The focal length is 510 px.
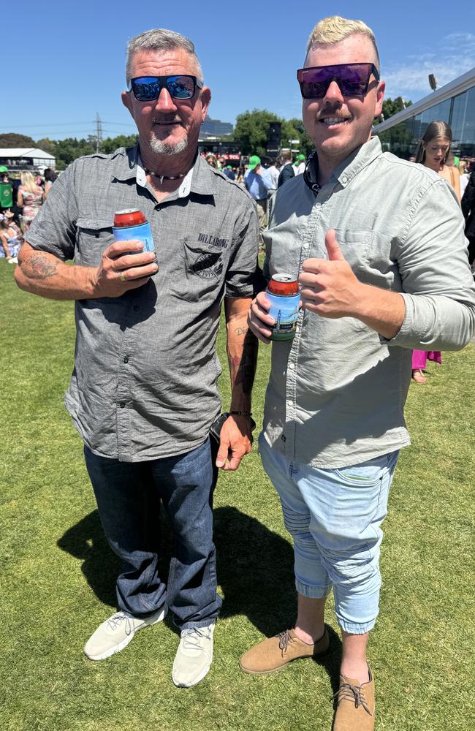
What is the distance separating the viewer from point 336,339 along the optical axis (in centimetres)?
165

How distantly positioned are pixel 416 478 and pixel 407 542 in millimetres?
682

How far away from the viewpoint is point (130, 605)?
2.39 m

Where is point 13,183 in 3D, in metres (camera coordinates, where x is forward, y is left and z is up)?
(12.73, 5.64, 4.58)

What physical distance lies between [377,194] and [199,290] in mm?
720

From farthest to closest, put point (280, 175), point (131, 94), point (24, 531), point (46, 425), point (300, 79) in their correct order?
point (280, 175) → point (46, 425) → point (24, 531) → point (131, 94) → point (300, 79)

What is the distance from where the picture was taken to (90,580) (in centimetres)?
274

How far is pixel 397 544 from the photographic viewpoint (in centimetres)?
294

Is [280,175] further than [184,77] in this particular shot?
Yes

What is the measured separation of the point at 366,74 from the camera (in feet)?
5.05

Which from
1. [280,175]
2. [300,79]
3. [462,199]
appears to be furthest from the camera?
[280,175]

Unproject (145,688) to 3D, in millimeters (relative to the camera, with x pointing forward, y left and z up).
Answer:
(2160, 392, -1379)

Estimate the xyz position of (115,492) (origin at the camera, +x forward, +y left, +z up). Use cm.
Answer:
(213, 52, -53)

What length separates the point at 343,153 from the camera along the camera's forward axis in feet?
5.24

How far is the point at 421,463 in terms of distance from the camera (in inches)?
145

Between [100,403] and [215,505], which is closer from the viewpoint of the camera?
[100,403]

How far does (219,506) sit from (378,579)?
1533 millimetres

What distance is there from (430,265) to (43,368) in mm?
4784

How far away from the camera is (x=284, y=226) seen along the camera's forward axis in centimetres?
176

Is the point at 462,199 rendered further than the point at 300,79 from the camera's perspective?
Yes

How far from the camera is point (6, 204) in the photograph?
11.6m

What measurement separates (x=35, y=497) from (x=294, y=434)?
229 cm

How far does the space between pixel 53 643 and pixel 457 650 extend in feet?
6.09
